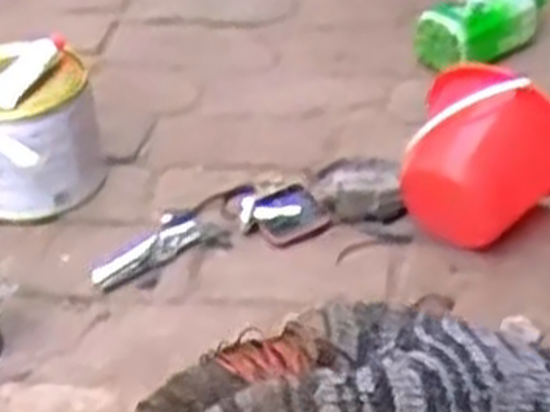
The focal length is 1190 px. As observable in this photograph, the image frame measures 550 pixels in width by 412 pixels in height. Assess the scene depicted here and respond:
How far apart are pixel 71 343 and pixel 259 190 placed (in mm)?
285

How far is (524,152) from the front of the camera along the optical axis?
119.4cm

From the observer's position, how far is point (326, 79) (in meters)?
1.558

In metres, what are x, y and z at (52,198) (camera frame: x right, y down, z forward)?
(-0.234, -0.008, 1.302)

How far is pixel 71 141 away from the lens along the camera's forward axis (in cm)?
130.9

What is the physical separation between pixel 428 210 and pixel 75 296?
1.225ft

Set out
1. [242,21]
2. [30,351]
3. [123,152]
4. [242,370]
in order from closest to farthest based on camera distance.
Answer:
[242,370] < [30,351] < [123,152] < [242,21]

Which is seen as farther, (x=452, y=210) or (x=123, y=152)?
(x=123, y=152)

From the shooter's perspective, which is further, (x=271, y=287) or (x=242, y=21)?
(x=242, y=21)

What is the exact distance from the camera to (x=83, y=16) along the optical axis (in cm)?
170.8

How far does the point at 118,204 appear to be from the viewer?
1.356 metres

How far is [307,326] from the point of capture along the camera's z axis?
0.304 m

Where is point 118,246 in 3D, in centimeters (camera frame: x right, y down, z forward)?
(-16.6, 4.3, 129.9)

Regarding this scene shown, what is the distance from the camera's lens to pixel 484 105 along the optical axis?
3.906 ft

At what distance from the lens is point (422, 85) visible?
153.9 cm

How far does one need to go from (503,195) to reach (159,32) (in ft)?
2.198

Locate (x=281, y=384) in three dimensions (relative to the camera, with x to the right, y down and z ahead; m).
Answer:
(0.001, 0.040, 0.272)

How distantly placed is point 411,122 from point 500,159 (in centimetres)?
27.9

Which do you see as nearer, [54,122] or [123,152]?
[54,122]

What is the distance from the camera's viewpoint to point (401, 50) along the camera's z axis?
63.16 inches

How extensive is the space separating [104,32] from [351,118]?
42.3 cm

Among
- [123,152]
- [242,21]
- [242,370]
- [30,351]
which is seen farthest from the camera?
[242,21]

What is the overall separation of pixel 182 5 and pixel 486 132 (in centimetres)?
80.1
